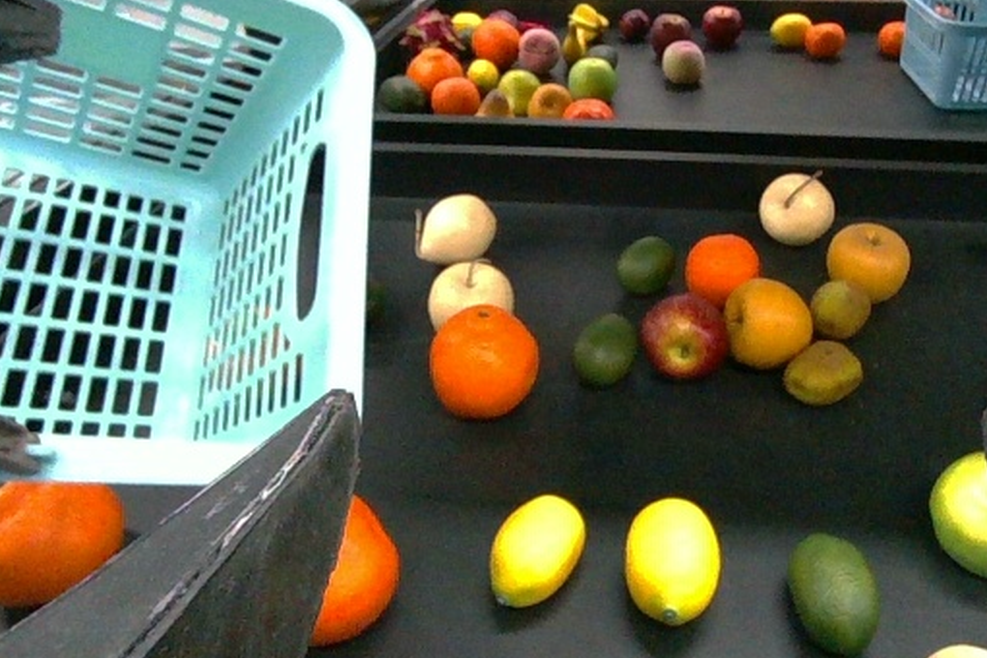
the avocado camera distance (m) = 0.498
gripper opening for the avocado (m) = 0.057
